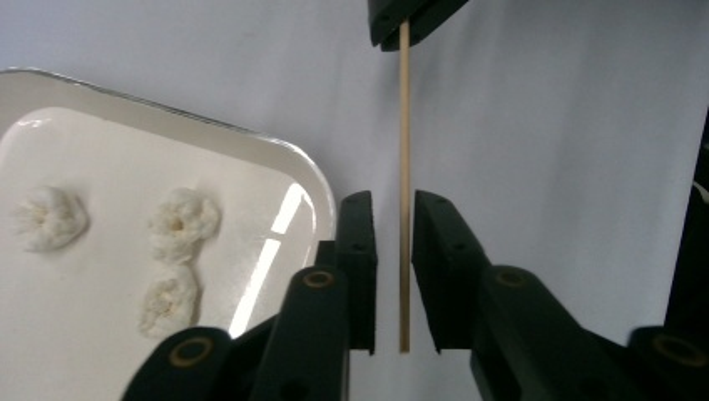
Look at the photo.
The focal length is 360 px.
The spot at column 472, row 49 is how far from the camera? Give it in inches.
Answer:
Roughly 6.0 inches.
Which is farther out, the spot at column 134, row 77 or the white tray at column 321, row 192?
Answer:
Farther: the spot at column 134, row 77
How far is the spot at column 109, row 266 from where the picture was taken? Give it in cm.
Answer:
13.9 centimetres or so.
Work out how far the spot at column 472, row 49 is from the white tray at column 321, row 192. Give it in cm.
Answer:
My estimate is 8.9 centimetres.
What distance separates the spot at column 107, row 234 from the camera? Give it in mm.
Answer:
I'd estimate 141 millimetres.
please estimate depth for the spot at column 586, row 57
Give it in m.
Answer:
Close to 0.150 metres.
